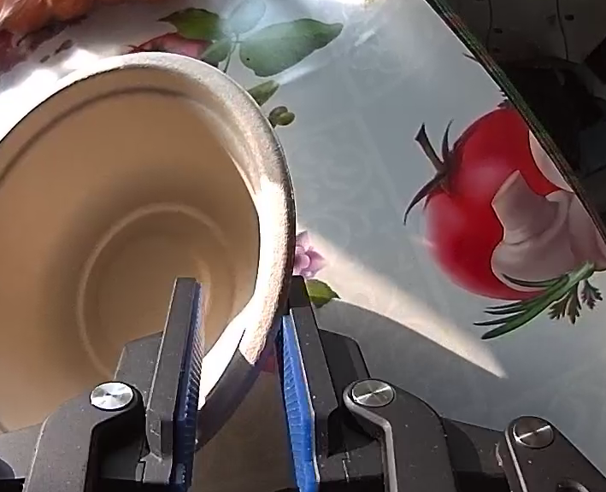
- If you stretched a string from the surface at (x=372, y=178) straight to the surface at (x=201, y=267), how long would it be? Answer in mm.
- roughly 71 mm
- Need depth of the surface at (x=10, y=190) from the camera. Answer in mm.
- roughly 166 mm
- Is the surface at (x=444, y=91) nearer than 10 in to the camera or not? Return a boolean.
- true
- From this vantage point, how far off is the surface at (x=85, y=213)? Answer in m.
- roughly 0.177 m
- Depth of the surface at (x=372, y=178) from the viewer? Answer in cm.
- roughly 19.5 cm
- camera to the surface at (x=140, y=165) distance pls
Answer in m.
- roughly 0.172 m
